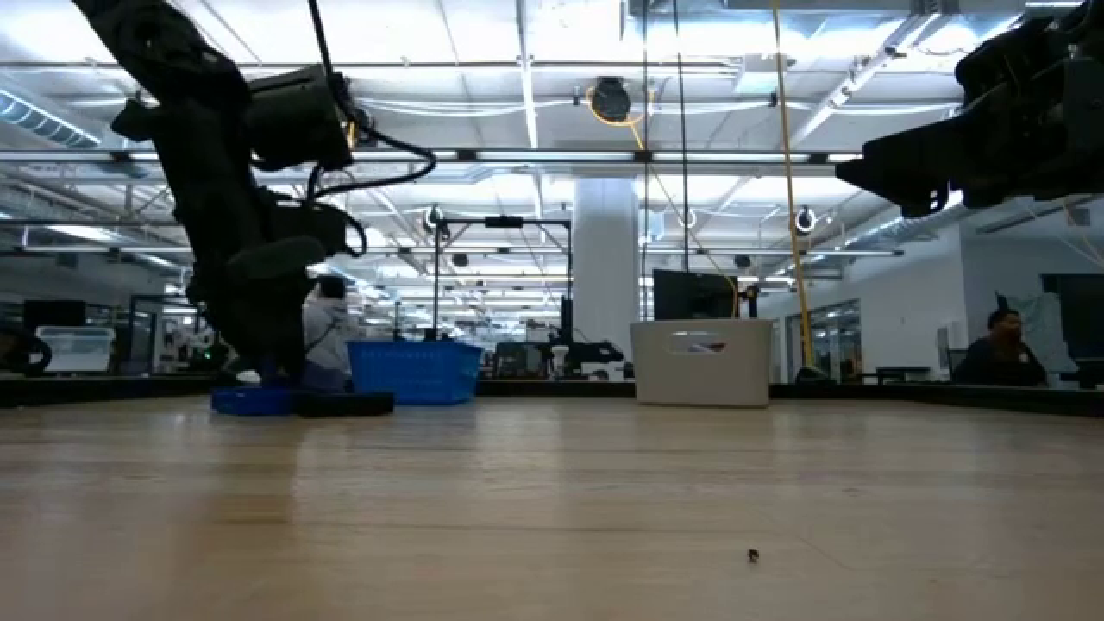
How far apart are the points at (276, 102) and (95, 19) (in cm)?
12.7
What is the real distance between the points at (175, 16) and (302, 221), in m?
0.161
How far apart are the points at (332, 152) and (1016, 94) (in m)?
0.486
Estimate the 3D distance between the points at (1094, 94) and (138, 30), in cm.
58.5
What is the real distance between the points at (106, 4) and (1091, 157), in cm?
62.3
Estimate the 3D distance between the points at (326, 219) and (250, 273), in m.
0.113
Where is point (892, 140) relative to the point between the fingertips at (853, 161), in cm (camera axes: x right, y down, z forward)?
1.0, -0.6, -3.1
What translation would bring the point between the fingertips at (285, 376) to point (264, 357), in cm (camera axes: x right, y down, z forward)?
-2.8, -1.3, 2.2
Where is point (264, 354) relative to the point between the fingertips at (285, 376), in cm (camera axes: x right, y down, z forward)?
-2.8, -1.6, 2.3
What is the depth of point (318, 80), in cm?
42.0
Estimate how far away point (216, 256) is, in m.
0.399
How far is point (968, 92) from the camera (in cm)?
41.7
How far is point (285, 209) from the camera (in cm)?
43.4
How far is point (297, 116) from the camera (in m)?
0.408
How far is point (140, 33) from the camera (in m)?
0.384
